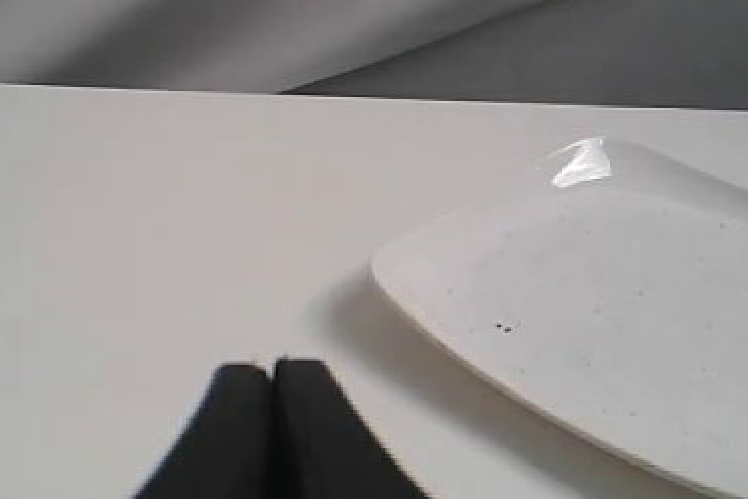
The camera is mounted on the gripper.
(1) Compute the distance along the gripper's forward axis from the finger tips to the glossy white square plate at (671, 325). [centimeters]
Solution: 29.0 cm along the approach axis.
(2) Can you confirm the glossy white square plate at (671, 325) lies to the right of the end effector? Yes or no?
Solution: yes
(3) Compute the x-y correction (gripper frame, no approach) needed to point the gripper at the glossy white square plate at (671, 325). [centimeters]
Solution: Go 17.6 cm right and 12.9 cm down.
